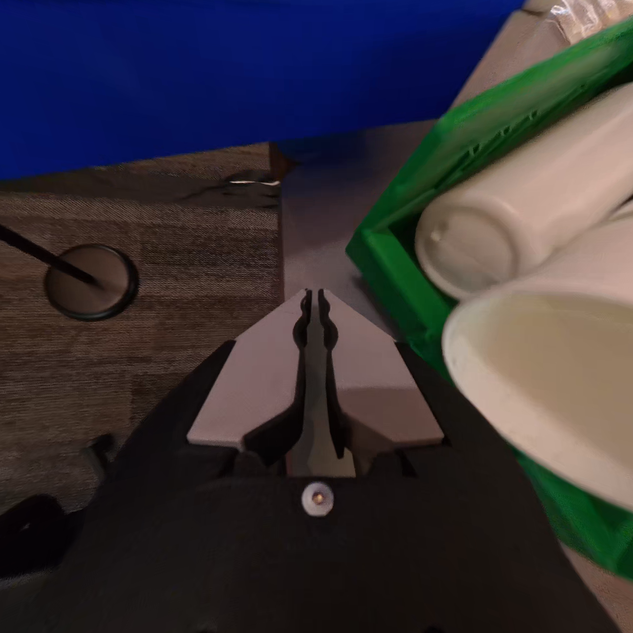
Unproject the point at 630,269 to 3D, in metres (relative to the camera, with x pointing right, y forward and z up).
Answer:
(0.081, 0.068, 0.012)

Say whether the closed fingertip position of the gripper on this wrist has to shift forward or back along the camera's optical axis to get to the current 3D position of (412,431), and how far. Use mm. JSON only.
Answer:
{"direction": "back", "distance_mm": 86}

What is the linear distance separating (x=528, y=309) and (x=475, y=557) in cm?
8.3

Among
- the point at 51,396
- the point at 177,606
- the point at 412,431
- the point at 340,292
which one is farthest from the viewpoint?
the point at 51,396

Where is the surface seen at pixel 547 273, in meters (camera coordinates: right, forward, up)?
(0.070, 0.080, 0.013)

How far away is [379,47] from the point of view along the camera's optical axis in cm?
10.9

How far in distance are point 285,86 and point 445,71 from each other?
0.293ft

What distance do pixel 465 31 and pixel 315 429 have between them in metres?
0.212

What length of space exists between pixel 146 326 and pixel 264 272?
416 mm

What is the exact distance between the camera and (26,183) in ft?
2.782

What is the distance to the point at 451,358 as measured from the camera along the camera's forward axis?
0.396 feet

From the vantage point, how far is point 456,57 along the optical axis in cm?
13.1

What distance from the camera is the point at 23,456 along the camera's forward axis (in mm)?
724

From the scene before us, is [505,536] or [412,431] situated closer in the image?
[505,536]

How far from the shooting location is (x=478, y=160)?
0.451 ft

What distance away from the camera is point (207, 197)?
959mm

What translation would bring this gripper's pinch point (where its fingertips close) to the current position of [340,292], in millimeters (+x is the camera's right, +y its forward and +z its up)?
(17, 26, 1)

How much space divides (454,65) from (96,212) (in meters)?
1.106

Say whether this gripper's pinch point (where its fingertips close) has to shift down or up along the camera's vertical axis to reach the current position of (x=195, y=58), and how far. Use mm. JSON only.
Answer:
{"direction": "up", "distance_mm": 70}

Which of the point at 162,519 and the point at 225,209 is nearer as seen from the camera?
the point at 162,519

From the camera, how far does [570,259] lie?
0.083 m

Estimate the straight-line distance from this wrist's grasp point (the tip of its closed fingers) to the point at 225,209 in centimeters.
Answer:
95.3

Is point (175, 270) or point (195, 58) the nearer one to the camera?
point (195, 58)

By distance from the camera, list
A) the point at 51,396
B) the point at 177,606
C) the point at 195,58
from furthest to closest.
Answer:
the point at 51,396 → the point at 195,58 → the point at 177,606

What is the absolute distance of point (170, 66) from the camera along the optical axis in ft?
0.284

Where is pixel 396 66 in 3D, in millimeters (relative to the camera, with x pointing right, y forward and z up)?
(36, 121, 114)

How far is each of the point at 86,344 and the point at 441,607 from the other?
41.10 inches
